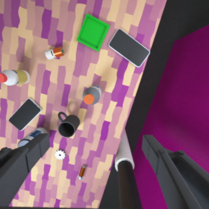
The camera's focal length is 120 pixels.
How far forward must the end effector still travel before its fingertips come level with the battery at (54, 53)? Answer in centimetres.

36.0 centimetres

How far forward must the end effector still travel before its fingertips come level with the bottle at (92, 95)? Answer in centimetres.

25.2 centimetres

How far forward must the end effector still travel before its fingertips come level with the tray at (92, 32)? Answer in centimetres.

38.3 centimetres

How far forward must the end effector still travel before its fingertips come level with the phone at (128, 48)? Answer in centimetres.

37.4 centimetres

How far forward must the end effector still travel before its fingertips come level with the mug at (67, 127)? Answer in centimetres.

38.2 centimetres

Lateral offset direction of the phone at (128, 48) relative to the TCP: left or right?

Right

